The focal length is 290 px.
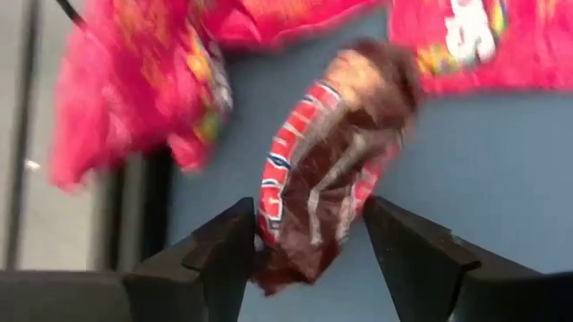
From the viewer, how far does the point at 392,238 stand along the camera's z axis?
8.9 centimetres

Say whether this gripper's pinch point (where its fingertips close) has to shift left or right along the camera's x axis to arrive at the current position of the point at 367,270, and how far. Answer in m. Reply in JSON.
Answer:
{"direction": "right", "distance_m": 0.019}

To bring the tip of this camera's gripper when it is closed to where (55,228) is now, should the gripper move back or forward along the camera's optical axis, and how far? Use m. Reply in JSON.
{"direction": "forward", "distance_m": 0.026}

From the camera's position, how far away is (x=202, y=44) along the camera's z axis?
9.4 cm

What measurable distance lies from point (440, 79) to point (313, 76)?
0.046 metres

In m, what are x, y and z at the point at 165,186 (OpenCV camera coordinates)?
(-0.050, 0.009, 0.117)

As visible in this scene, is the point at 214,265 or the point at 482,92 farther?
the point at 482,92

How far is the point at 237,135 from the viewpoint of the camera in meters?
0.118

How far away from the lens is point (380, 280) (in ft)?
0.354

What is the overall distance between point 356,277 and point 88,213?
121 millimetres

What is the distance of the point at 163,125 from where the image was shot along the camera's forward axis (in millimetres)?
90

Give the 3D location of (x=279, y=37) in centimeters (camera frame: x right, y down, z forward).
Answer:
(-0.3, -4.6, 10.5)

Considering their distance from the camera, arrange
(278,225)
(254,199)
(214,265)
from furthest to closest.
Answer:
(254,199) → (278,225) → (214,265)

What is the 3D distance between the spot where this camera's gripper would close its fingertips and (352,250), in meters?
0.020

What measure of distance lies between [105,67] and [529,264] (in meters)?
0.146

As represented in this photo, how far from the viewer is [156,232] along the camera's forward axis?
115mm

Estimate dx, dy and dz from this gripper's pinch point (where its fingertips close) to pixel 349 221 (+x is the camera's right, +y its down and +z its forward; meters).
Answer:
(0.009, -0.001, -0.016)

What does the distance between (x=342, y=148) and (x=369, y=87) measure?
0.065 ft

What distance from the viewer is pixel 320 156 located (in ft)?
0.288

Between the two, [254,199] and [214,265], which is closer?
[214,265]

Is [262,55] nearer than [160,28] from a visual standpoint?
No

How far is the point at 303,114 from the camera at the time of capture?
0.088m

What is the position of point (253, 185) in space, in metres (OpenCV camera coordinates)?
(-0.014, 0.009, 0.117)

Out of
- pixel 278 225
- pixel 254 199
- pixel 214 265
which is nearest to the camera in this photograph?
pixel 214 265

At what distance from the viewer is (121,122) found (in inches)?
3.12
